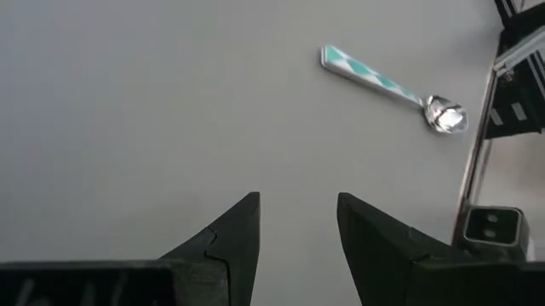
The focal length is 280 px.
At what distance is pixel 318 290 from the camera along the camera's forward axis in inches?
6.97

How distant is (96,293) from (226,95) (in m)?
0.135

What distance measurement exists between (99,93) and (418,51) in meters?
0.306

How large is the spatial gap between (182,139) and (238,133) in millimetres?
33

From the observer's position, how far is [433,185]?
0.907 ft

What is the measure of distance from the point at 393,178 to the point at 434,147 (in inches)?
3.38

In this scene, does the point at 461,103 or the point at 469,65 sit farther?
the point at 469,65

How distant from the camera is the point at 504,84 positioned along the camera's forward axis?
55.5cm

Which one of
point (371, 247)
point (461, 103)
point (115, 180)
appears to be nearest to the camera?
point (371, 247)

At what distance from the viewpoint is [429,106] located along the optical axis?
282 millimetres

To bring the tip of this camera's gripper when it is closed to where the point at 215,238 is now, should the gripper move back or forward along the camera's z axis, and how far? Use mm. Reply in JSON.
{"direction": "back", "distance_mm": 42}

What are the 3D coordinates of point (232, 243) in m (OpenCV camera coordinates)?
(-0.010, 0.021, 0.065)

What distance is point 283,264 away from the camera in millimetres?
165

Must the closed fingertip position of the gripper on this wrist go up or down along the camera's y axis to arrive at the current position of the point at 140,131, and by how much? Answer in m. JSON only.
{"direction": "up", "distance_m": 0.031}

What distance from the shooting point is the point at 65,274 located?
0.113 ft

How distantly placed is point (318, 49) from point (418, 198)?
0.166 meters

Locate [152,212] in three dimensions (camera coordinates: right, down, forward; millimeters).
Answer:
(-57, 27, 129)

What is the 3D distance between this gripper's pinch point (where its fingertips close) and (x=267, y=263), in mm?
67

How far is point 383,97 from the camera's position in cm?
24.9

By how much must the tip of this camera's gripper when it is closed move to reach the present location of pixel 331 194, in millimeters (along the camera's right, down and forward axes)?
(30, 8, 86)

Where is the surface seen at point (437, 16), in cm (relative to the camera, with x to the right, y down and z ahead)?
(20.1, -17.3, 33.8)

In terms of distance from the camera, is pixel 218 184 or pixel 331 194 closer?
pixel 218 184

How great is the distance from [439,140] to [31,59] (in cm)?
33.6

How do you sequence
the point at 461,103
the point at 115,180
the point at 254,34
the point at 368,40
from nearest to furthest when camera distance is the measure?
the point at 115,180 < the point at 254,34 < the point at 368,40 < the point at 461,103

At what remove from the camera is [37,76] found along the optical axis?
0.111m

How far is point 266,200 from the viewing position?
16.5 cm

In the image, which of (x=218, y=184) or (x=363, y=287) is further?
(x=218, y=184)
